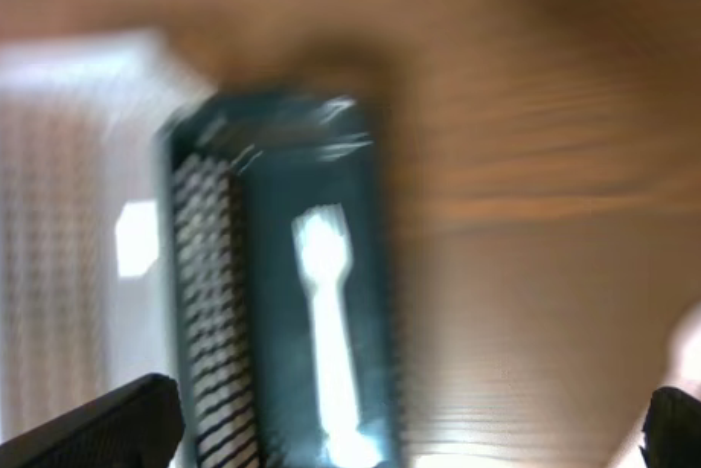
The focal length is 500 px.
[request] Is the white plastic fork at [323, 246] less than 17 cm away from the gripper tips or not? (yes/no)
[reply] No.
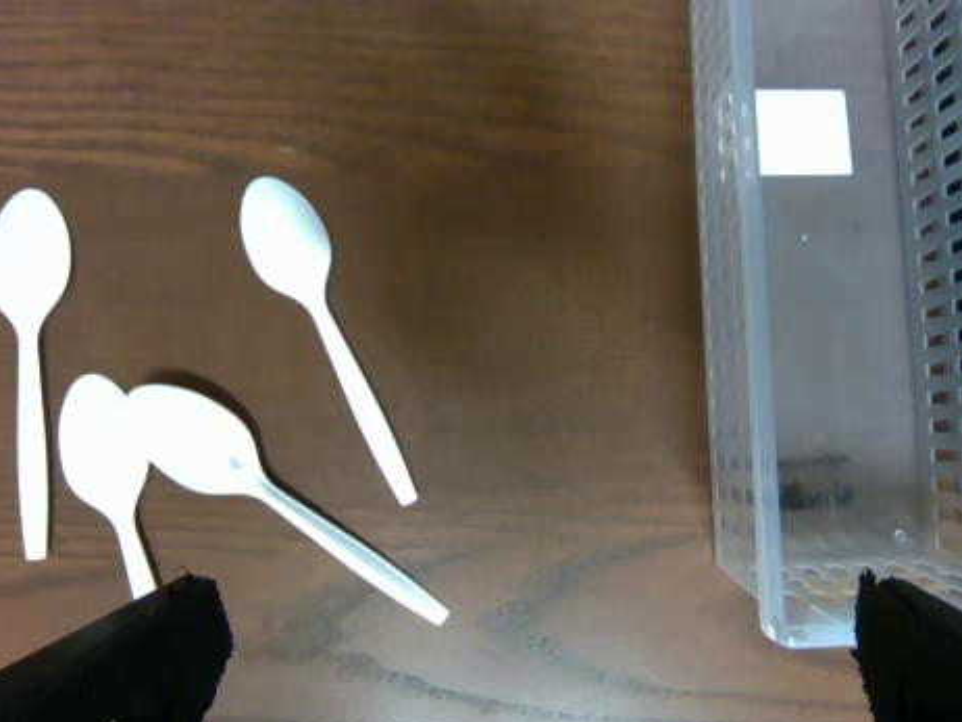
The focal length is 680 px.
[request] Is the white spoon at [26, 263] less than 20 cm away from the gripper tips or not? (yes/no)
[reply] No.
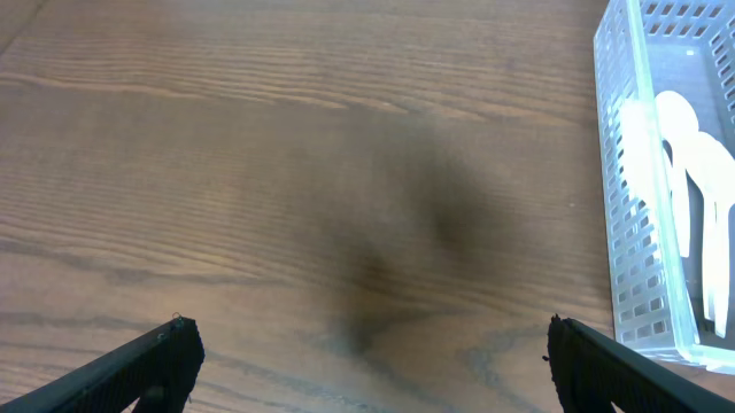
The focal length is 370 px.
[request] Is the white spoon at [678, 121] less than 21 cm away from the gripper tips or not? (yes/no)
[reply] No.
